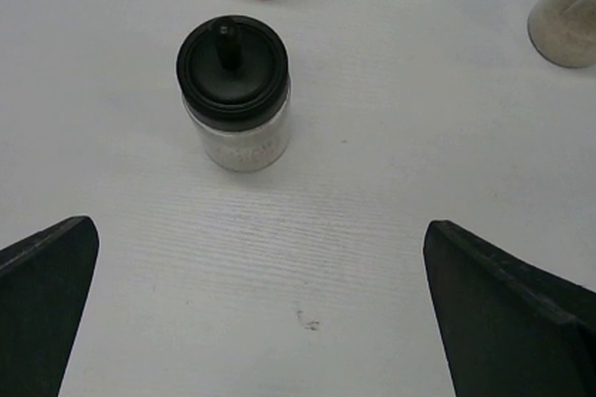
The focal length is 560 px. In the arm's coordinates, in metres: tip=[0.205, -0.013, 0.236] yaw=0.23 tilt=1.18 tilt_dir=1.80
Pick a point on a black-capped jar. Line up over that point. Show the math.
Black-capped jar: at (232, 64)
Spot straight below the gripper: (273, 292)
Offset right in the picture: about -0.020 m
Offset up in the picture: about 0.107 m
Picture right, in the arm's axes = (cos(yaw), sin(yaw)) = (cos(0.23), sin(0.23)) = (0.974, 0.228)
Picture up, in the arm's axes = (-sin(yaw), cos(yaw)) = (-0.228, 0.974)
Move = offset right * picture right + offset up * picture up = -0.020 * (0.974, 0.228) + 0.107 * (-0.228, 0.974) = (-0.044, 0.100) m
New position = tip + move = (0.205, -0.013) + (-0.044, 0.100) = (0.161, 0.087) m
Distance to move = sqrt((-0.044)^2 + 0.100^2) = 0.109 m
Lined up before moving (within 0.02 m)? 0.109 >= 0.02, so no
